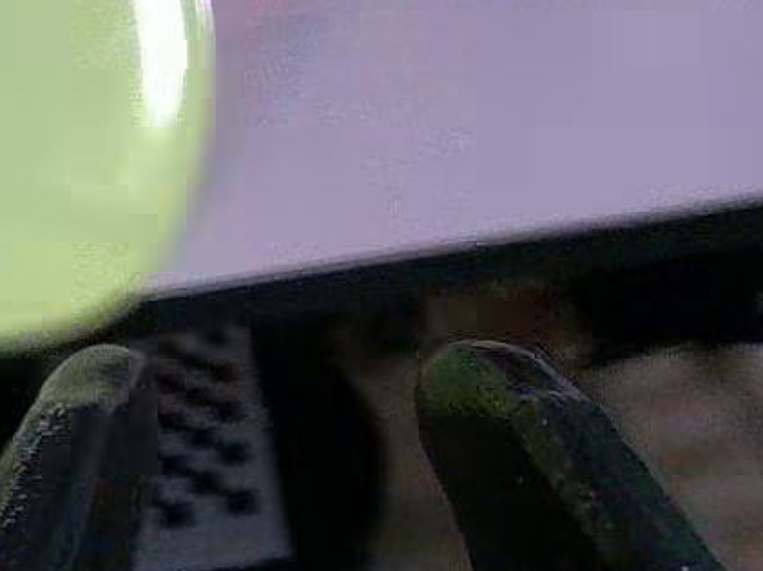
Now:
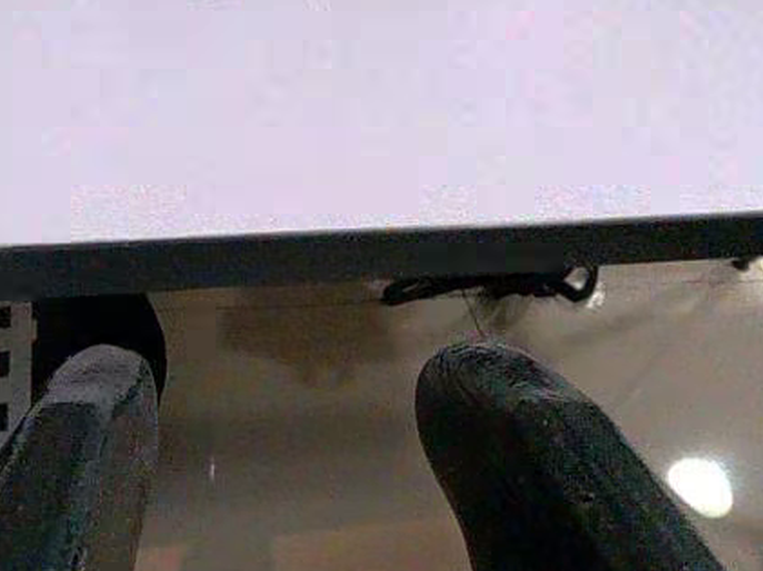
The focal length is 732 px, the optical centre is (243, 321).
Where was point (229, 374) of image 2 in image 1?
hidden
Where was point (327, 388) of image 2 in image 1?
hidden
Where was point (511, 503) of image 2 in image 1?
on the gripper
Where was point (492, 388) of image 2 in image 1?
on the gripper
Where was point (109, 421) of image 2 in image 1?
on the gripper
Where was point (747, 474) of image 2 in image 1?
out of view
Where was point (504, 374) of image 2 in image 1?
on the gripper
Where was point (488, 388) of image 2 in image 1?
on the gripper
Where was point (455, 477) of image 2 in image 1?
on the gripper
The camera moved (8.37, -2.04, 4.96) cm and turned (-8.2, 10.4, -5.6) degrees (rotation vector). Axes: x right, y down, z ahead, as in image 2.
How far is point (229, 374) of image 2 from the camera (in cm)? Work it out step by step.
In image 1: hidden, so can't triangulate
Estimated depth ≈ 100.8 cm
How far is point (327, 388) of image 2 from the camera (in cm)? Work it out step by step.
In image 1: hidden, so can't triangulate
Estimated depth ≈ 99.7 cm
